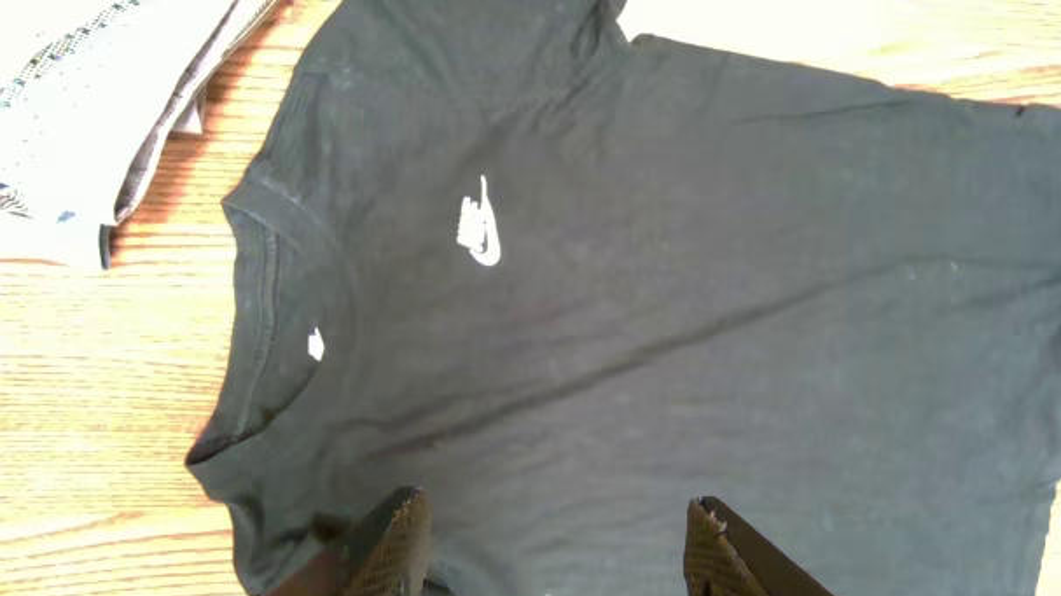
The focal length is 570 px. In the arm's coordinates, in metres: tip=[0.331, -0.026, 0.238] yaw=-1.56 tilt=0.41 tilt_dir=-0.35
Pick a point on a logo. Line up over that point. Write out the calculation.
Logo: pixel (479, 242)
Spot straight below the gripper: (496, 342)
Offset right in the picture ≈ -0.009 m
Offset up in the picture ≈ 0.059 m
Picture right, in the arm's axes = (cos(yaw), sin(yaw)) = (cos(-1.56), sin(-1.56)) = (0.011, -1.000)
Picture up, in the arm's axes = (-sin(yaw), cos(yaw)) = (1.000, 0.011)
Move = offset right × picture right + offset up × picture up = -0.009 × (0.011, -1.000) + 0.059 × (1.000, 0.011) = (0.059, 0.010) m
Goal = tip + move = (0.331, -0.026) + (0.059, 0.010) = (0.390, -0.016) m
Length of the move = √(0.059² + 0.010²) = 0.060 m
Lined up before the move (within 0.02 m)? 0.060 ≥ 0.02, so no
